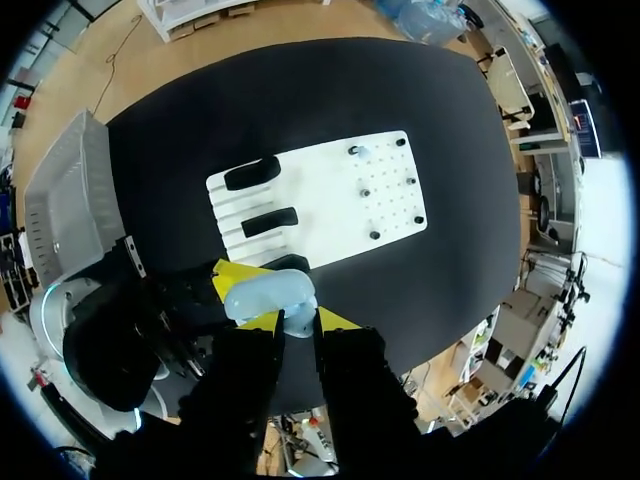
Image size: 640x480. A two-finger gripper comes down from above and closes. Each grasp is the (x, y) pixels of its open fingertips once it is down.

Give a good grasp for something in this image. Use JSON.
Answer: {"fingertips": [[344, 162], [367, 143]]}

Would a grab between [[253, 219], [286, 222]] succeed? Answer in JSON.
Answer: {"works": false, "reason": "too_narrow"}

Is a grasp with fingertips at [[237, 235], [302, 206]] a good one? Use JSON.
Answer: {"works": true}

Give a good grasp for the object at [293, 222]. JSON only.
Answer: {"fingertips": [[265, 204], [274, 236]]}

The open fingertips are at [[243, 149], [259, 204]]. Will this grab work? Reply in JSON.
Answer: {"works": true}

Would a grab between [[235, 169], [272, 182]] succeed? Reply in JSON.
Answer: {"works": false, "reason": "too_narrow"}

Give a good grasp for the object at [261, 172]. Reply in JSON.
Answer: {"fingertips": [[248, 157], [259, 194]]}

